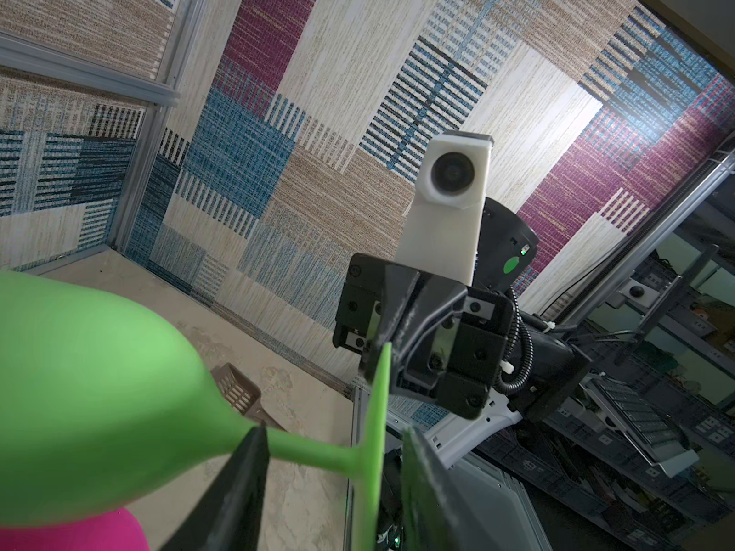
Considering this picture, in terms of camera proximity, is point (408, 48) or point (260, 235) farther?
point (260, 235)

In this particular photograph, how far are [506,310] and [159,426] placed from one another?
182mm

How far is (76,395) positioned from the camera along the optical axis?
8.3 centimetres

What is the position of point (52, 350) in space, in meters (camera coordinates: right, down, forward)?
(-0.095, 0.021, 0.084)

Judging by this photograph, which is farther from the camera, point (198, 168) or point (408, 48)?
point (198, 168)

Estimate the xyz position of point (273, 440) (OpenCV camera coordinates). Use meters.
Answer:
(-0.031, 0.050, 0.098)

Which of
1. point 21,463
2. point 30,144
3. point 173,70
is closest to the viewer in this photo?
point 21,463

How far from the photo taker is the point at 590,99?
2.045ft

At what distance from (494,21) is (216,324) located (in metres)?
0.820

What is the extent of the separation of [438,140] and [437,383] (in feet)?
0.420

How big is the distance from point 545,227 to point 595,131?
188 mm

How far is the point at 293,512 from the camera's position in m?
0.507

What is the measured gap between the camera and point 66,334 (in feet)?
0.289

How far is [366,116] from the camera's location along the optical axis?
637mm

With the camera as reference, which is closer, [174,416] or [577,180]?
[174,416]

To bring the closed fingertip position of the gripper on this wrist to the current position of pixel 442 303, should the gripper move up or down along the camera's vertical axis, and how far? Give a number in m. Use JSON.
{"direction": "up", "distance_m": 0.035}

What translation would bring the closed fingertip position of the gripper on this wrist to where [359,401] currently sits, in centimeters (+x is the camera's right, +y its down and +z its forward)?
(-1.7, 26.1, 72.8)

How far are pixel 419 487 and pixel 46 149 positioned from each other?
72.4 cm

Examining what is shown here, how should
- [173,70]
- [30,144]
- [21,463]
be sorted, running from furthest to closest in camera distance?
1. [173,70]
2. [30,144]
3. [21,463]

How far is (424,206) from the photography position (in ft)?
0.619

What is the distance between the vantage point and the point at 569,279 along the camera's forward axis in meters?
0.756

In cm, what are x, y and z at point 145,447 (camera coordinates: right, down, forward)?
(-7.2, 5.2, 9.4)

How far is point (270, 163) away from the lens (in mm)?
675

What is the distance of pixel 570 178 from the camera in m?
0.677

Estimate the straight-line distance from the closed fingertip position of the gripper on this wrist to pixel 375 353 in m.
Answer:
0.037

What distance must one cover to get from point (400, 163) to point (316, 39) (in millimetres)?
281

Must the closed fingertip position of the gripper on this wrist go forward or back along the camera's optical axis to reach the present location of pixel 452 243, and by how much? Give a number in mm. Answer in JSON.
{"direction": "forward", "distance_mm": 96}
